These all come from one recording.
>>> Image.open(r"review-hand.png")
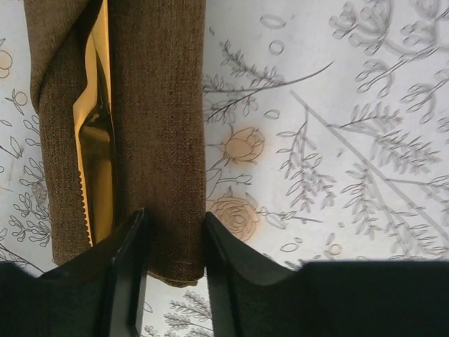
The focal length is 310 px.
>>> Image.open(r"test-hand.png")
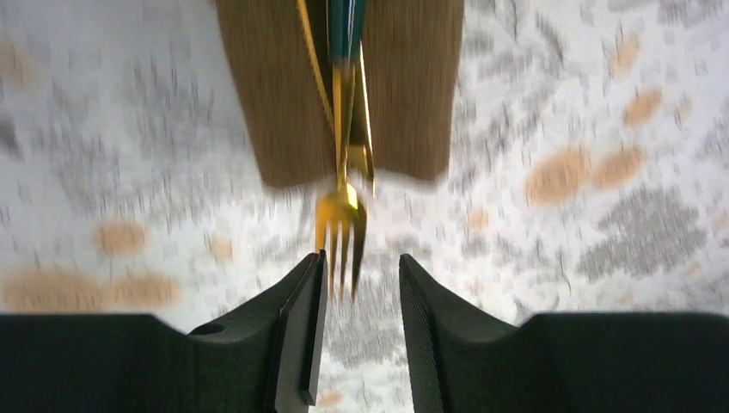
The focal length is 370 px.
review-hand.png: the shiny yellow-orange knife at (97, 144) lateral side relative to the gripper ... left
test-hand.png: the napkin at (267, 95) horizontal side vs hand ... left
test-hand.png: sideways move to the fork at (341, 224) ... left: 9 millimetres
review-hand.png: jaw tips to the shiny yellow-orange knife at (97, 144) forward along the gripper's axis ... 19 millimetres
